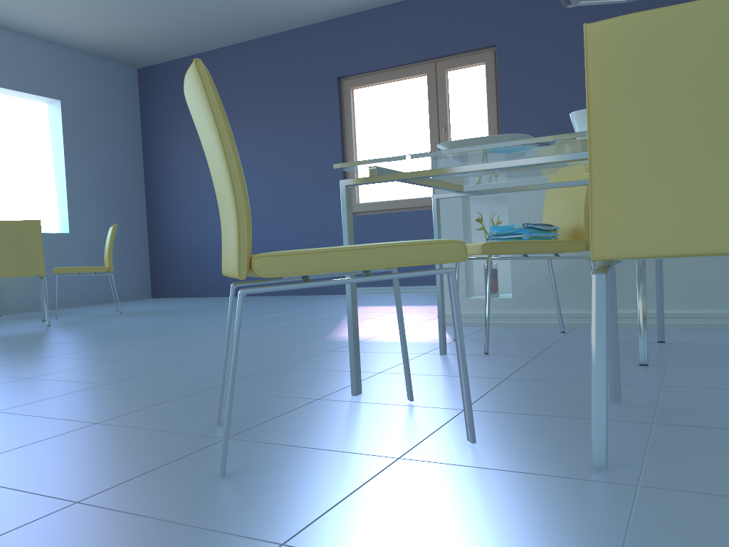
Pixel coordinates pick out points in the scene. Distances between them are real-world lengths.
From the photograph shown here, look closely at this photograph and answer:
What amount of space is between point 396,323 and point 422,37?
3069 mm

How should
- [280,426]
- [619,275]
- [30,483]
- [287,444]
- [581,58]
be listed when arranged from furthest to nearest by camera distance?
1. [581,58]
2. [619,275]
3. [280,426]
4. [287,444]
5. [30,483]

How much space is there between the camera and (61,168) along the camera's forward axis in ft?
19.9

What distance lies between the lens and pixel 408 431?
1271mm

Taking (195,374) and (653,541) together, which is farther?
(195,374)

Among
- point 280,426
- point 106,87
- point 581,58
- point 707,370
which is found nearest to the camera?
point 280,426

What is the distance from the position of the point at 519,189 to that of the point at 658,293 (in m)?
0.63

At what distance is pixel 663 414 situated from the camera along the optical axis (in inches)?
51.3

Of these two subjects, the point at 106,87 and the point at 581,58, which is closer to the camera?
the point at 581,58

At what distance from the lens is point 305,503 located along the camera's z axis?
0.93 meters

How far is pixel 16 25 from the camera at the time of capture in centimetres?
547

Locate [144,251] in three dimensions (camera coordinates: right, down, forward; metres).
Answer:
(-2.40, -0.24, 6.87)

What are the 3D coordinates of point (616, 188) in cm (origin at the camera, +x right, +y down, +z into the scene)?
(40, -14, 101)

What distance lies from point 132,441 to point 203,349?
134 centimetres

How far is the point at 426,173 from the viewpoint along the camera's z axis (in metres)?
1.50

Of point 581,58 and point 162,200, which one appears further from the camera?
point 162,200

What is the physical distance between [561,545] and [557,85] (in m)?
4.61

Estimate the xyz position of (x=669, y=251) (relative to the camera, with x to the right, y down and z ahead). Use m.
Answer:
(0.47, -0.03, 0.97)

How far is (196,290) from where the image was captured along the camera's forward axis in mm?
6637

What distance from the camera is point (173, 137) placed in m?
6.67

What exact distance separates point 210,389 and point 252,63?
499cm

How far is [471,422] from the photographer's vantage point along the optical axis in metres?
1.15

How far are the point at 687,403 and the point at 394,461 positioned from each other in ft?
2.33
